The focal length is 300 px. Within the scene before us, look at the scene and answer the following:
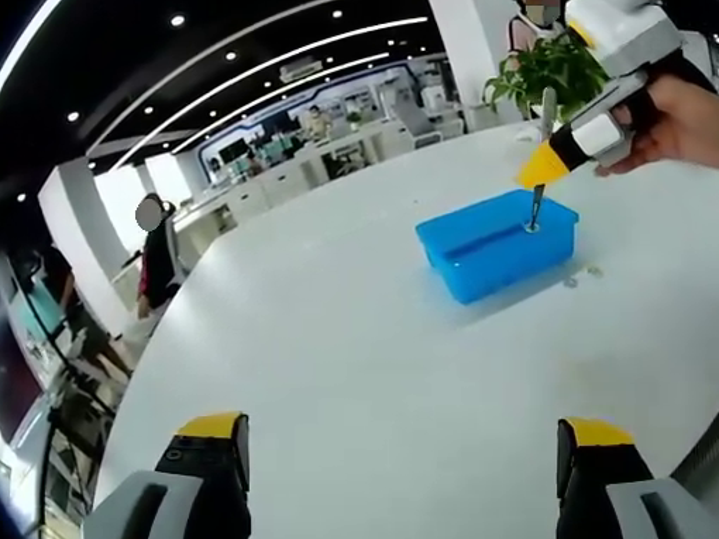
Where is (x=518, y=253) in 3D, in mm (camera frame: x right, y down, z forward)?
(157, -17, 266)

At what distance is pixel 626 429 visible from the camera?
0.387 feet

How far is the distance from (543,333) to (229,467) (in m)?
0.254

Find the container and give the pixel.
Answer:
[481, 254]

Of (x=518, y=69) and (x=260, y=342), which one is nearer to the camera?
(x=260, y=342)

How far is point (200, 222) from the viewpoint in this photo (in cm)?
275.7

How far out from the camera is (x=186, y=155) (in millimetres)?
4370

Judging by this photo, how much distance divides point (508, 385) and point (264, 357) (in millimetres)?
282

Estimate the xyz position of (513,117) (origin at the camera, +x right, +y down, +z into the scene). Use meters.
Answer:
(1.273, -1.328, 2.072)

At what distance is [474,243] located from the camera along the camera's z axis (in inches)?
14.57

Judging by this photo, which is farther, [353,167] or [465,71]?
[353,167]

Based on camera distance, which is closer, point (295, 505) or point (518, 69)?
point (295, 505)

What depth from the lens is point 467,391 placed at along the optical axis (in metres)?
0.212

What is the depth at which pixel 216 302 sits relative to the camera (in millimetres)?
559

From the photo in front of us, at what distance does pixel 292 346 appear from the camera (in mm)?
350

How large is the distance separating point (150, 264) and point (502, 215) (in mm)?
1891

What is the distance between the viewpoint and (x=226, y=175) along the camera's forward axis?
153.43 inches

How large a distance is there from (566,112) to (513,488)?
72.6cm
